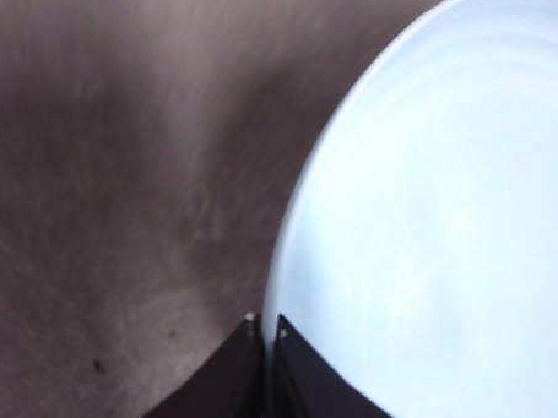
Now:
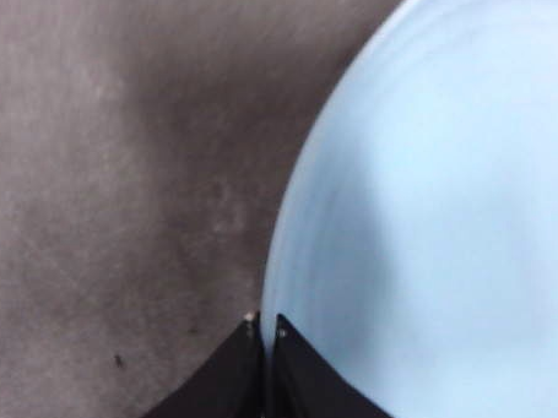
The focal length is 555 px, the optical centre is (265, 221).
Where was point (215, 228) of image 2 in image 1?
[194, 236]
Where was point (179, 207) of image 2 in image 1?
[160, 215]
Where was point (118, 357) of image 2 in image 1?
[97, 362]
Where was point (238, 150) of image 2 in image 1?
[218, 161]
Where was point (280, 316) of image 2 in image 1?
on the gripper
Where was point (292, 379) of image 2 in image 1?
on the gripper
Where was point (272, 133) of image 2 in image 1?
[251, 146]
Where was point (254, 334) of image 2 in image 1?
on the gripper
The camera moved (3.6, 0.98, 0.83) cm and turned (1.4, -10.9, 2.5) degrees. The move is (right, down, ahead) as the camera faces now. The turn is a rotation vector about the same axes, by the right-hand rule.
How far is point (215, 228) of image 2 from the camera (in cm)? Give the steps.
Match in image 1: (194, 236)
Lens distortion: small
With the camera's turn undone = (194, 236) rotated by (-1.4, 10.9, -2.5) degrees = (301, 250)
Parallax in x = 301 - 215 = 86 px
Pixels from centre = 301 - 265 = 36 px
Depth = (focal length * move right - pixels from centre * move ahead) / parallax = (555 * 3.6 - 36 * 0.83) / 86 = (1998 - 29.88) / 86 = 1968.12 / 86 = 22.9 cm
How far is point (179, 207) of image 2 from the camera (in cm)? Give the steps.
Match in image 1: (160, 215)
Lens distortion: small
With the camera's turn undone = (160, 215) rotated by (-1.4, 10.9, -2.5) degrees = (267, 231)
Parallax in x = 267 - 179 = 88 px
Pixels from centre = 267 - 265 = 2 px
Depth = (focal length * move right - pixels from centre * move ahead) / parallax = (555 * 3.6 - 2 * 0.83) / 88 = (1998 - 1.66) / 88 = 1996.34 / 88 = 22.7 cm
